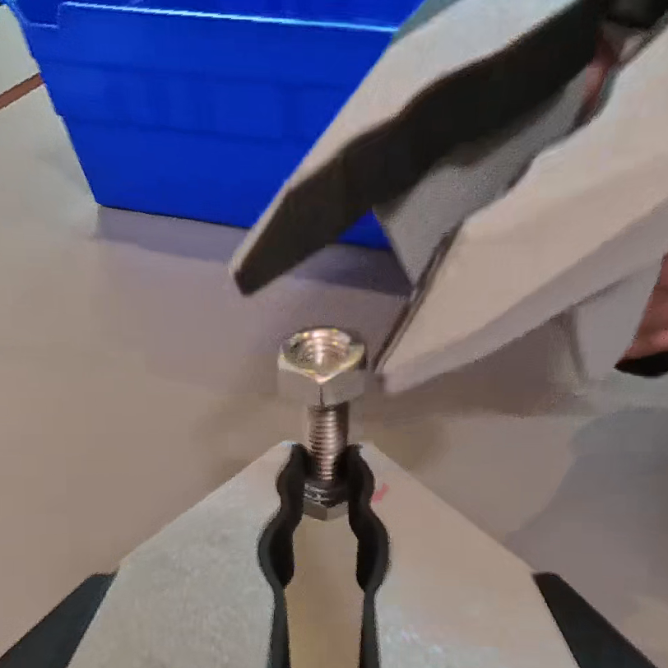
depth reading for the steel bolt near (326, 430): 5.2 in
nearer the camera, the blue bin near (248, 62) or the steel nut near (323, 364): the steel nut
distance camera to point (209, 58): 13.5 in
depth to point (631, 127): 4.8 in
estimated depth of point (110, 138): 15.4 in
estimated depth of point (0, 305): 13.5 in
